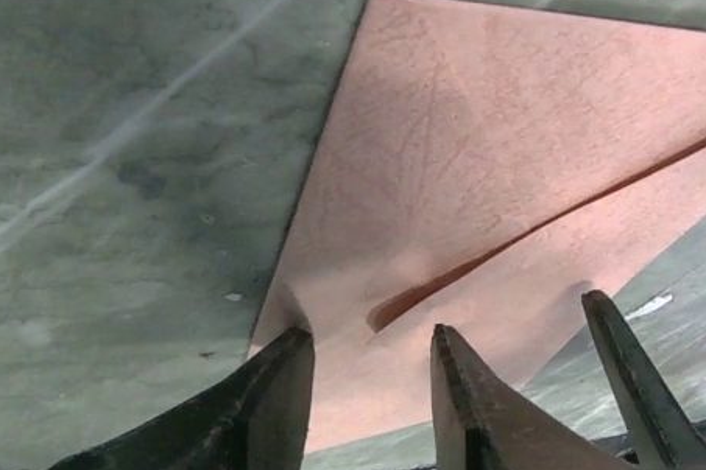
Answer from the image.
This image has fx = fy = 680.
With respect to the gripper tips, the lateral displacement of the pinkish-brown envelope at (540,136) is 3.2cm right.
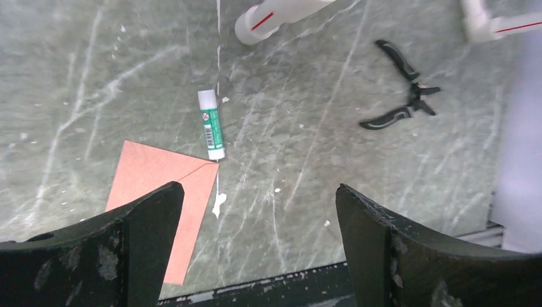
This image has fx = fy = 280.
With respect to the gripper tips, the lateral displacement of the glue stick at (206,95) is 7.1cm left.
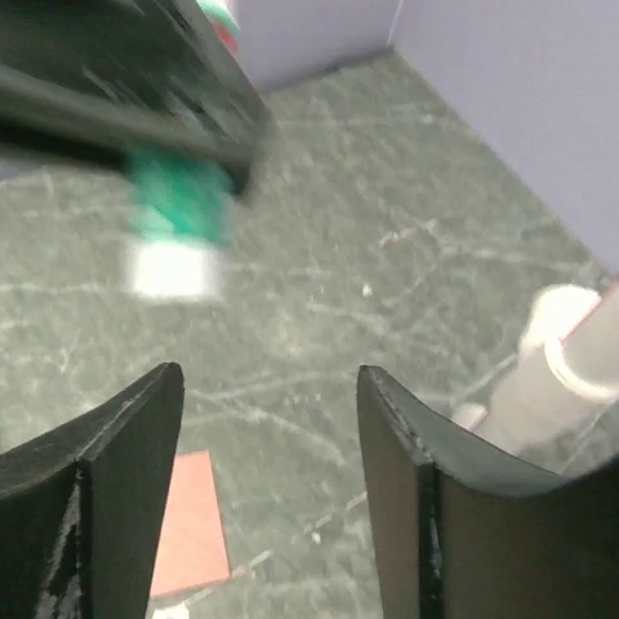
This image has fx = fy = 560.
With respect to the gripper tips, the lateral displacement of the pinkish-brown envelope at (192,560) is 7.8cm left.
